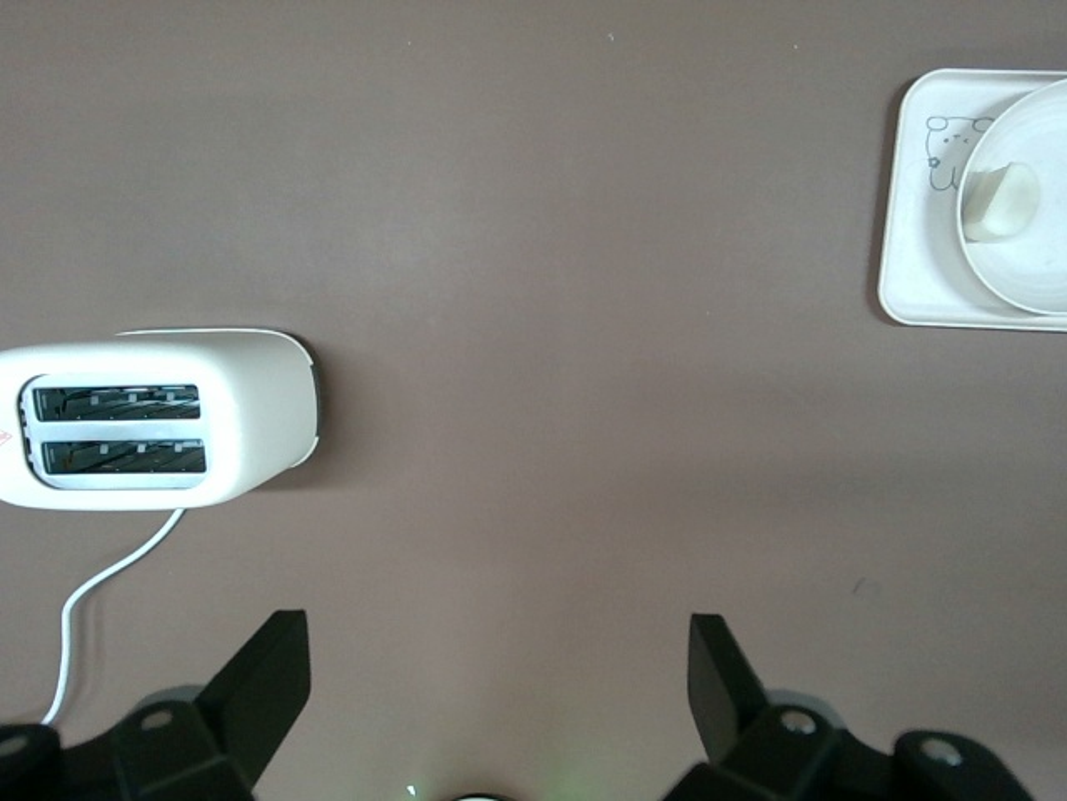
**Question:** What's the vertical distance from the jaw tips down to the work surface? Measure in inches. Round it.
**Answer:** About 19in

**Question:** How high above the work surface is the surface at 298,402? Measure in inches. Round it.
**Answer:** About 2in

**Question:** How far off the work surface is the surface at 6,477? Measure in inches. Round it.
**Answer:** About 6in

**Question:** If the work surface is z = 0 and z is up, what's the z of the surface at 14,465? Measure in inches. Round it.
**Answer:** About 6in

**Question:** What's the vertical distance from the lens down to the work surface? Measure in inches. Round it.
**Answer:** About 25in

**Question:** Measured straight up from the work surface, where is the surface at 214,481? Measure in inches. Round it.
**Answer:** About 6in

